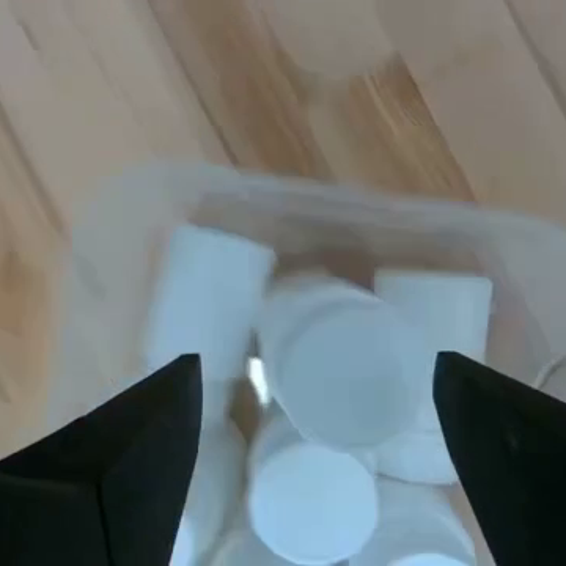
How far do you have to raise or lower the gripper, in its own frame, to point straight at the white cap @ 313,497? Go 4.6 cm down.
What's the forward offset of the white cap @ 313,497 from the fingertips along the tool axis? 1.4 cm from the fingertips.
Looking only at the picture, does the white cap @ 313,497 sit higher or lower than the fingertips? In the picture, the white cap @ 313,497 appears lower than the fingertips.
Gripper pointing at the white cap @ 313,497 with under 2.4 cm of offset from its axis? no
